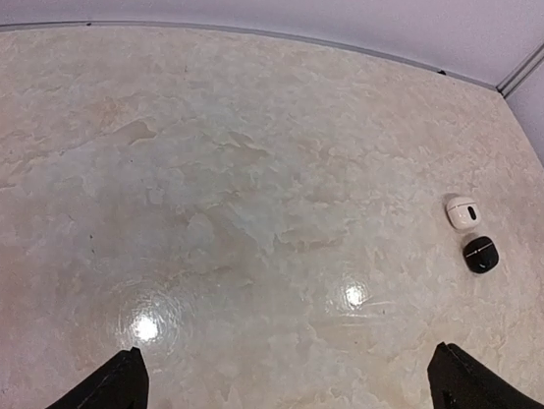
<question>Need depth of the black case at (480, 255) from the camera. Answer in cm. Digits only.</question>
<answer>36.9</answer>
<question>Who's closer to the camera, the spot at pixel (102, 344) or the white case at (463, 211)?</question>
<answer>spot at pixel (102, 344)</answer>
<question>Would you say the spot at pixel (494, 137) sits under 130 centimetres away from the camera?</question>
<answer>yes</answer>
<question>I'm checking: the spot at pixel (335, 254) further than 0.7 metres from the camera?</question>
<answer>no</answer>
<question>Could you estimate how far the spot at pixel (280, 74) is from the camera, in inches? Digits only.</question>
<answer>17.3</answer>
